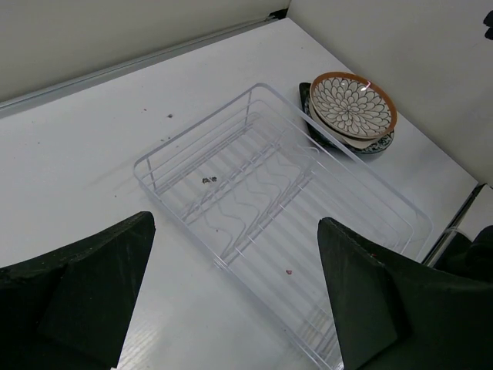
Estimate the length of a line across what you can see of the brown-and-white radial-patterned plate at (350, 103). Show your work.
Physical size: about 20.5 cm
Edges: (311, 85), (394, 126)
Apparent size = sqrt((394 - 311)^2 + (126 - 85)^2) = 93 px
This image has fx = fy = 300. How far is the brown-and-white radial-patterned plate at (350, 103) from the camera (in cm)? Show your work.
Depth = focal length * physical size / apparent size = 300 * 20.5 / 93 = 66.1 cm
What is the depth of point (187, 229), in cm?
51.7
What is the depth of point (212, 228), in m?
0.530
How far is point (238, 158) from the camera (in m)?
0.615
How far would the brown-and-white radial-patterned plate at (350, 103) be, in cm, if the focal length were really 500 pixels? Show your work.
Depth = focal length * physical size / apparent size = 500 * 20.5 / 93 = 110.2 cm
